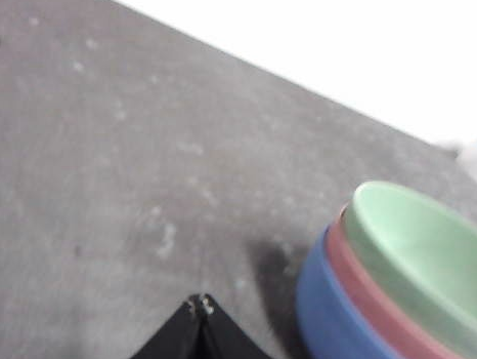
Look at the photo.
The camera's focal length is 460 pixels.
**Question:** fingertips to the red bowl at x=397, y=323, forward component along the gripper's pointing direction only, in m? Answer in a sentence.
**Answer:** The approach depth from the fingertips to the red bowl at x=397, y=323 is about 0.103 metres.

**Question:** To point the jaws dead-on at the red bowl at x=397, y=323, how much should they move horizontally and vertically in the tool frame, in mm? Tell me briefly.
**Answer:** You'd move 108 millimetres to the right and 72 millimetres down.

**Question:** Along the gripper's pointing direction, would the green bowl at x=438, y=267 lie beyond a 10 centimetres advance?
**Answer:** yep

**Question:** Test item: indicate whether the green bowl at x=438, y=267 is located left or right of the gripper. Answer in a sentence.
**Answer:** Relative to my fingers, the green bowl at x=438, y=267 is on my right.

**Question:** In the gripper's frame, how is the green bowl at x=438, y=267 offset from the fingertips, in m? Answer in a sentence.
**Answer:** The gripper should go 0.188 metres to the right, 0.095 metres down and 0.217 metres forward.

